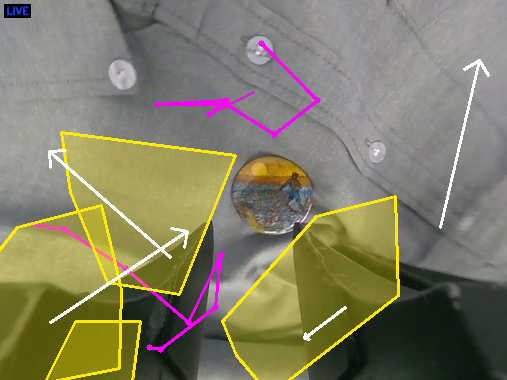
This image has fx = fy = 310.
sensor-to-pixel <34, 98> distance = 128 mm
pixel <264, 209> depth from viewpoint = 168 mm
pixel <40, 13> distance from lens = 112 mm
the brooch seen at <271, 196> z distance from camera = 165 mm
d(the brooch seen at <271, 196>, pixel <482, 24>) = 133 mm
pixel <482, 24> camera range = 149 mm
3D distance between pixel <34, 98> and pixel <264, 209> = 116 mm
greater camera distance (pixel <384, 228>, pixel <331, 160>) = Pixel <384, 228>
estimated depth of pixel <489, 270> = 227 mm
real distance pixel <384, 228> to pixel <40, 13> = 195 mm
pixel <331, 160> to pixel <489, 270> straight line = 172 mm
